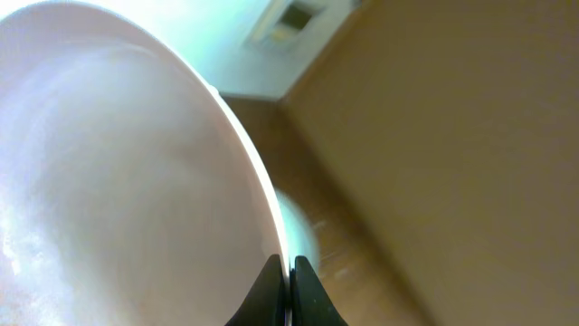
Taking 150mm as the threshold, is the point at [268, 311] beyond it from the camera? no
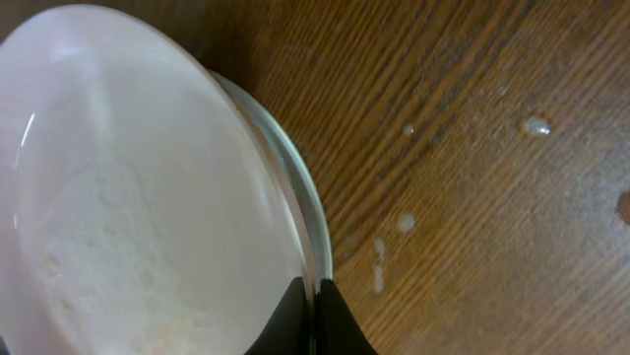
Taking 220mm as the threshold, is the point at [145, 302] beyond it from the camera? no
